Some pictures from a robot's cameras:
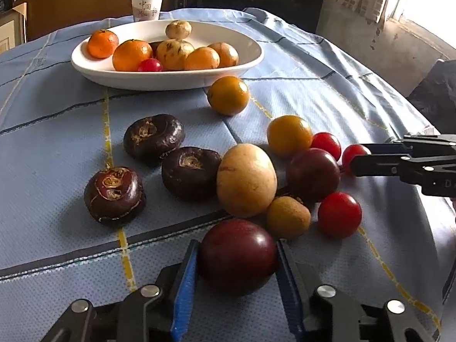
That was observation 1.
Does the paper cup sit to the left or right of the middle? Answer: left
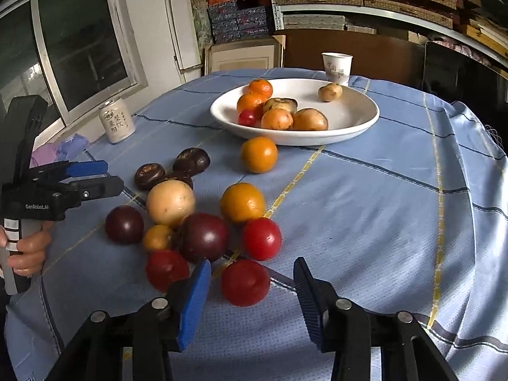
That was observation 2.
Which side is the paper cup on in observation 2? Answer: right
